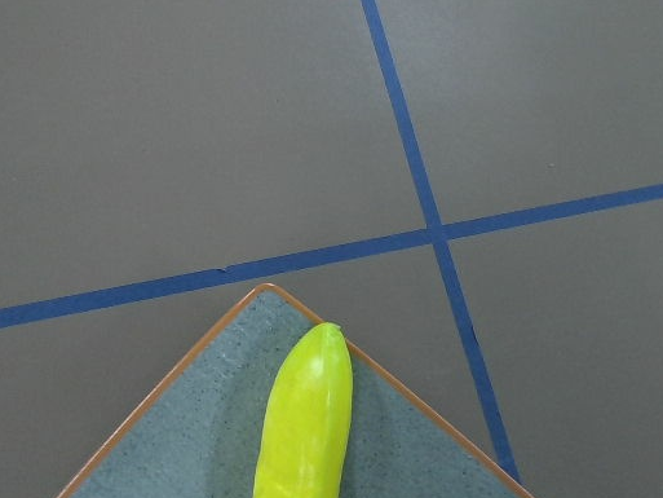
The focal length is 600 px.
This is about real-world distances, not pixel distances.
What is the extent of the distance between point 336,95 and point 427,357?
176 millimetres

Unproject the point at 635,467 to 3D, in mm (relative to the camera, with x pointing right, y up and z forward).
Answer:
(184, -132, 366)

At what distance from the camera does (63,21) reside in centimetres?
36.4

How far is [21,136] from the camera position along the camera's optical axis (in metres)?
0.34

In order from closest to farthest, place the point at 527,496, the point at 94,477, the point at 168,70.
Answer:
the point at 94,477, the point at 527,496, the point at 168,70

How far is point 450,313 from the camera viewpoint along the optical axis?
36.7cm

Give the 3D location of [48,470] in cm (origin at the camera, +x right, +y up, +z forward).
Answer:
(-14.1, -11.0, 29.9)

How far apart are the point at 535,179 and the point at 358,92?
133 millimetres

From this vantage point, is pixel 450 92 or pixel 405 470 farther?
pixel 450 92

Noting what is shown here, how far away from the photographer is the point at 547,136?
0.42 meters

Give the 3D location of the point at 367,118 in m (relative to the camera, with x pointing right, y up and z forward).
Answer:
(0.024, 0.085, 0.390)

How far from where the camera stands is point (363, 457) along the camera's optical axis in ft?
0.95

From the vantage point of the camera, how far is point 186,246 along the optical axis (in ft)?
1.13

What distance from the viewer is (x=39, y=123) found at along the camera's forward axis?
344mm

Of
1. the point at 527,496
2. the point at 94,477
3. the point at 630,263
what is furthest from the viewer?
the point at 630,263

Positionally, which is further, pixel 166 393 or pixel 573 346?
pixel 573 346

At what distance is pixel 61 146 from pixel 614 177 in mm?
361

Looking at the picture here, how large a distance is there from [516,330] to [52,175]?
290mm

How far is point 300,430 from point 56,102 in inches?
9.45

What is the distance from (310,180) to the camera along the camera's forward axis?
371 mm

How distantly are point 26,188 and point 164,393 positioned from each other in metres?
0.15

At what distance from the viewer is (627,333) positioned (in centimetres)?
38.9

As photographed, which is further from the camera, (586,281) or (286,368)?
(586,281)
